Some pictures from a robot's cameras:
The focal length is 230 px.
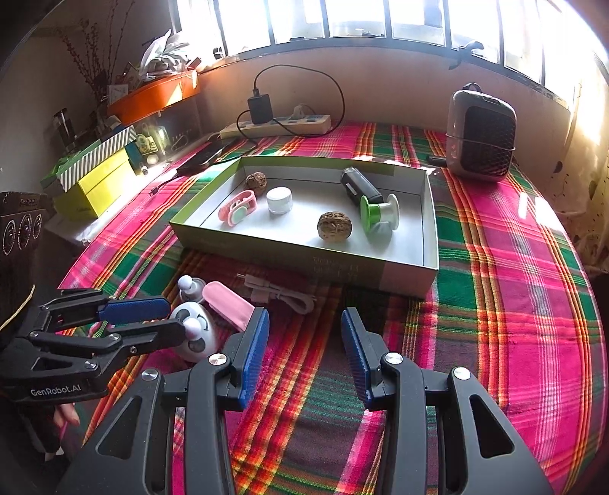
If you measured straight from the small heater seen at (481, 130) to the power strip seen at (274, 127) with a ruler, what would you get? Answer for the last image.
Around 39.1 cm.
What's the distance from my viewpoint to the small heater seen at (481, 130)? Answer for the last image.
Around 20.9 cm.
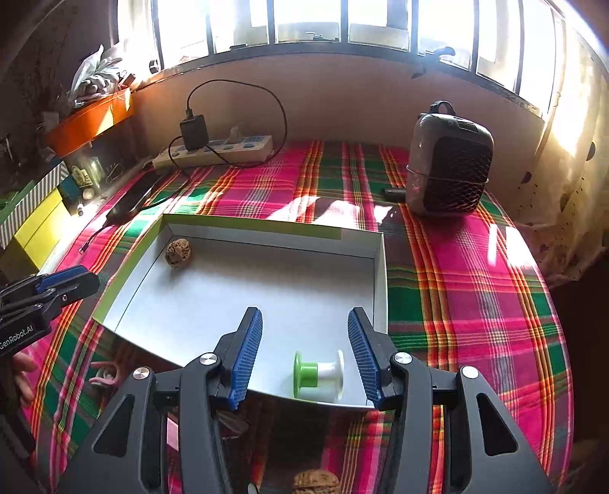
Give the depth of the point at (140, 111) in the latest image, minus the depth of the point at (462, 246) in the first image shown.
22.0 cm.
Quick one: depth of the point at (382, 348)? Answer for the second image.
Around 8.2 cm.
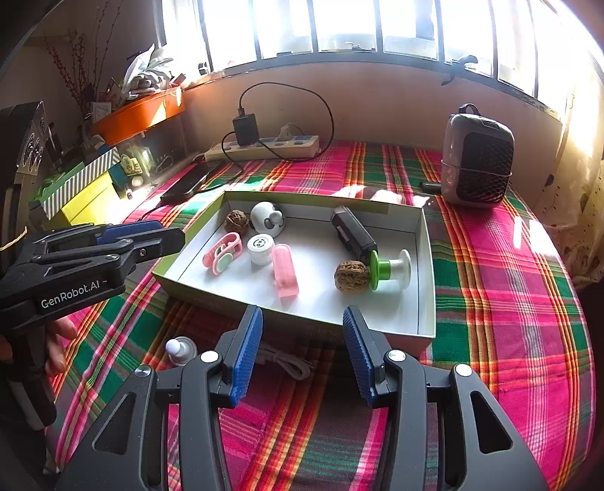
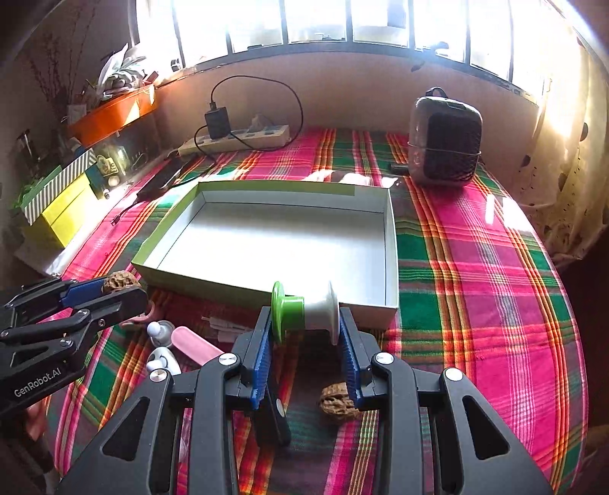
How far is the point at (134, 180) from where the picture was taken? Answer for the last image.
Around 43.9 cm.
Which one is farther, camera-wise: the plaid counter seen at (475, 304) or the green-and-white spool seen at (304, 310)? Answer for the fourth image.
The plaid counter.
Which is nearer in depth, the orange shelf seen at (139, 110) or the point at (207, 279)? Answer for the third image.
The point at (207, 279).
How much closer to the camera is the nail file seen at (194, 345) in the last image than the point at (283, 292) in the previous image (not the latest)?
4.1 cm.
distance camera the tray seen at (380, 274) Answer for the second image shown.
Around 18.4 cm.
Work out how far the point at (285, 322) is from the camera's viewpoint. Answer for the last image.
Around 10.4 cm.
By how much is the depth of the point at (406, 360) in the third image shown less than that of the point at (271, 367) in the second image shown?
8.6 cm.
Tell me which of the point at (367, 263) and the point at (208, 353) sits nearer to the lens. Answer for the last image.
The point at (208, 353).
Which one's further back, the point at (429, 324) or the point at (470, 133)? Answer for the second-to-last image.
The point at (470, 133).
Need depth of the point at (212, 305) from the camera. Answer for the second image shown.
Around 19.4 cm.
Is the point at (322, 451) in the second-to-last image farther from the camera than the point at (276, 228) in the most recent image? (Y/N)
N.
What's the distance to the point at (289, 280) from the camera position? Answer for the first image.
Around 18.7 cm.
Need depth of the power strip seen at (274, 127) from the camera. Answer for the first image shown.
Around 44.1 cm.
